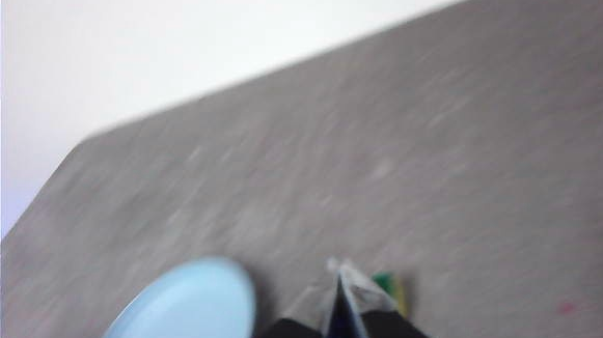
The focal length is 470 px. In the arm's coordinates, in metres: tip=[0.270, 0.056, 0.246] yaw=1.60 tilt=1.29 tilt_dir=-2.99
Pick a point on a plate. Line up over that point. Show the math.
Plate: at (184, 316)
Going straight down, the gripper lands: below the image
Gap right in the image ≈ -0.280 m
Gap up in the image ≈ 0.217 m
Image right, in the arm's axes = (cos(yaw), sin(yaw)) = (cos(1.60), sin(1.60)) = (-0.029, 1.000)
Image up, in the arm's axes = (-sin(yaw), cos(yaw)) = (-1.000, -0.029)
Move = gap right · image right + gap up · image up = -0.280 · (-0.029, 1.000) + 0.217 · (-1.000, -0.029) = (-0.209, -0.286) m
Target = tip + move = (0.270, 0.056) + (-0.209, -0.286) = (0.061, -0.230) m
Distance to move = √((-0.209)² + (-0.286)²) = 0.354 m
Lined up to begin with (within 0.02 m)? 0.354 ≥ 0.02, so no
